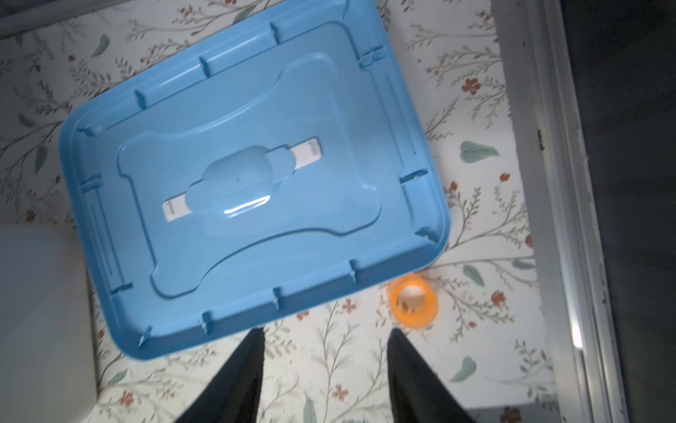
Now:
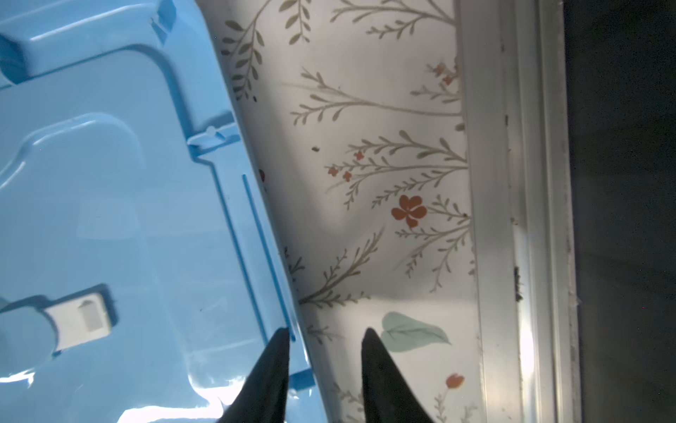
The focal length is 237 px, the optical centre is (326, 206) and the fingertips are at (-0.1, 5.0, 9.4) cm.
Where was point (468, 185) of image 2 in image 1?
[503, 69]
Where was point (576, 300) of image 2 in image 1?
[586, 158]
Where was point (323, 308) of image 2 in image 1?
[427, 142]
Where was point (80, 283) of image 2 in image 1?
[304, 136]
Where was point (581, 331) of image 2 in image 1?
[593, 179]
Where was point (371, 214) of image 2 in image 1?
[450, 90]
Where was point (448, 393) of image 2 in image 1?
[501, 184]
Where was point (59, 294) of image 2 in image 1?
[294, 142]
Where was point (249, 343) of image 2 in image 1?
[390, 158]
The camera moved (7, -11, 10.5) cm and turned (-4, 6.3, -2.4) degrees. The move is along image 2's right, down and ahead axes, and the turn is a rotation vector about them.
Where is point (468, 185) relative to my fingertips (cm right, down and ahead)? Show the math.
Same point in image 1: (503, 69)
Lens distortion: small, but non-square pixels can throw off triangulation
Estimated depth ~ 10.6 cm
Right of the camera = (x - centre x) * depth / focal length = (468 - 326) * 10.6 / 237 = 6.4 cm
Down from the camera = (y - centre y) * depth / focal length = (185 - 206) * 10.6 / 237 = -0.9 cm
From the fingertips = (right, down, depth) - fingertips = (6.4, -0.9, 10.6) - (-0.1, 5.0, 9.4) = (6.5, -5.9, 1.2) cm
Between the fingers? no
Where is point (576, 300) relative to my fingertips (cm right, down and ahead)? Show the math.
Same point in image 1: (586, 158)
Lens distortion: small
Corrected for the turn = (586, 158) rotated by (4, -6.3, 2.4) degrees = (539, 156)
Disparity in y = 156 - 300 = -144 px
Pixels from centre = 156 - 206 = -50 px
Depth = (focal length * move down - pixels from centre * move ahead) / disparity = (237 * (-11) - (-50) * 10.5) / (-144) = (-2607 - (-525)) / (-144) = -2082 / (-144) = 14.5 cm
Right of the camera ~ 15.4 cm
Down from the camera ~ 5.3 cm
From the fingertips = (right, down, depth) - fingertips = (15.4, 5.3, 14.5) - (-0.1, 5.0, 9.4) = (15.5, 0.3, 5.1) cm
Between the fingers? no
